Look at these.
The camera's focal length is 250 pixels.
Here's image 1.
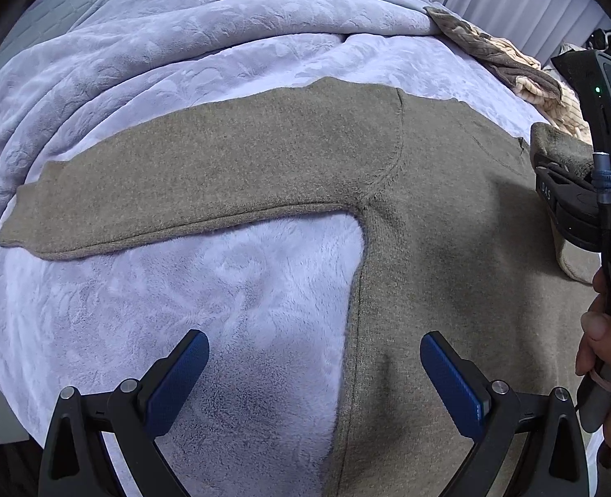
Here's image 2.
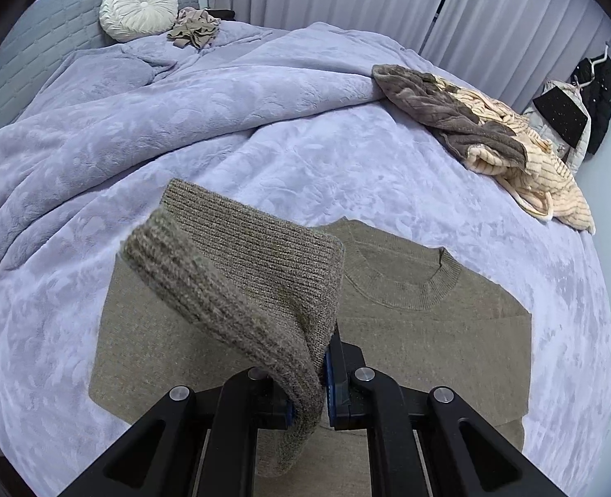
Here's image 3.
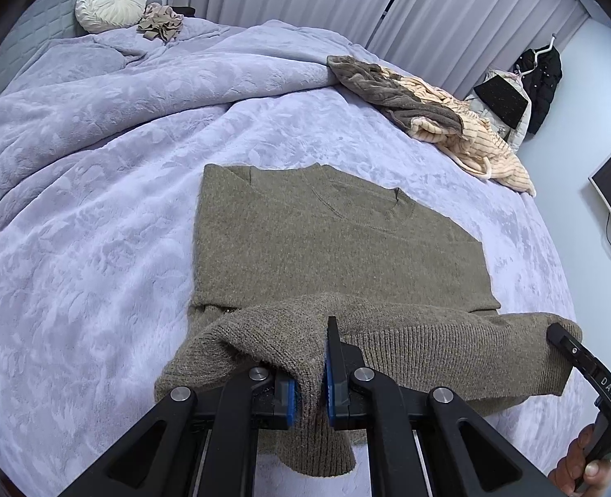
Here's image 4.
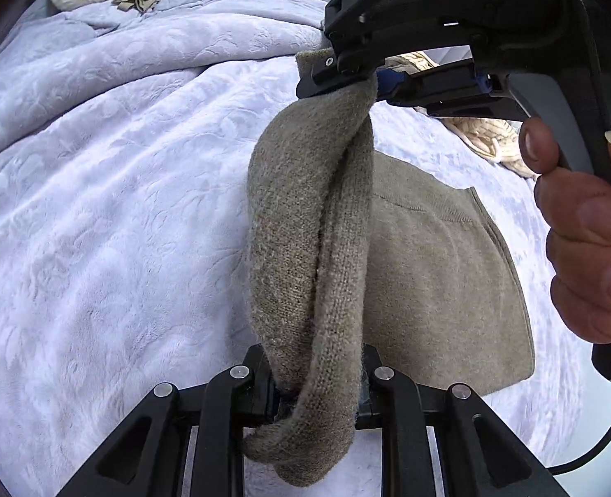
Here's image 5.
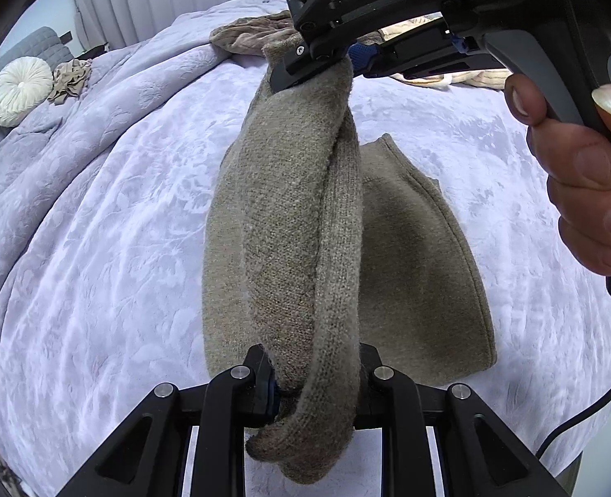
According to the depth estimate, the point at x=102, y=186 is 11.1 in from the camera.
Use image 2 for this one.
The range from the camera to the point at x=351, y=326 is 9.2 in.
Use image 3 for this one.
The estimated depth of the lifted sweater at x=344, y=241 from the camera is 11.6 in.
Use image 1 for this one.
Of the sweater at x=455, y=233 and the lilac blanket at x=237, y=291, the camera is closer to the lilac blanket.
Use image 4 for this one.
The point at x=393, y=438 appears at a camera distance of 1.8 in.
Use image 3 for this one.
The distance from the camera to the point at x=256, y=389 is 2.9 in.
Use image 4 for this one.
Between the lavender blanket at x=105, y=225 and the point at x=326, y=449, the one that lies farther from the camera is the lavender blanket at x=105, y=225.
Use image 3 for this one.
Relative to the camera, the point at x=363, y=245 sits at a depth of 11.9 in.
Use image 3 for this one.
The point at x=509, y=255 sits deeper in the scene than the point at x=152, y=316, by 9.0 in.
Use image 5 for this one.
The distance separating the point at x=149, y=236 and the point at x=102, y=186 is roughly 6.3 in.
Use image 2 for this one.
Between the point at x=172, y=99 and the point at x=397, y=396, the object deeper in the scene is the point at x=172, y=99.
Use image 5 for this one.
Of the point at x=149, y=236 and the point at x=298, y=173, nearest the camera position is the point at x=298, y=173.
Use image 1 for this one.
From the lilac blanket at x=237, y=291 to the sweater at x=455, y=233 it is 5.8 in.
